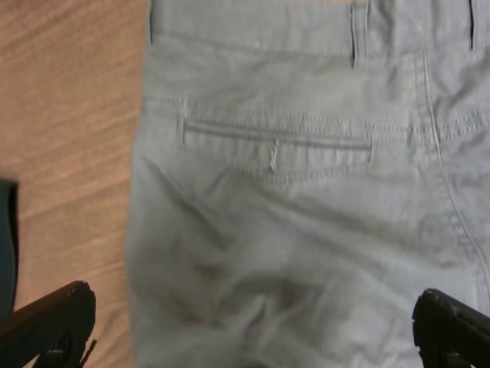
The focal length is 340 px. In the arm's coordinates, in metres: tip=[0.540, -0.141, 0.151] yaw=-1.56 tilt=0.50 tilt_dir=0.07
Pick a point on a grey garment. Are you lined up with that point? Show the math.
Grey garment: pixel (361, 149)
Going straight down, the gripper lands at: (262, 235)
Gap right in the image ≈ 0.072 m
Gap up in the image ≈ 0.063 m
Image right, in the arm's axes = (cos(yaw), sin(yaw)) = (cos(-1.56), sin(-1.56)) = (0.011, -1.000)
Image up, in the arm's axes = (-sin(yaw), cos(yaw)) = (1.000, 0.011)
Move = gap right · image right + gap up · image up = 0.072 · (0.011, -1.000) + 0.063 · (1.000, 0.011) = (0.064, -0.071) m
Target = tip + move = (0.540, -0.141) + (0.064, -0.071) = (0.604, -0.212) m
Distance to move = √(0.064² + (-0.071)²) = 0.096 m
Lined up (within 0.02 m)? 0.096 ≥ 0.02, so no
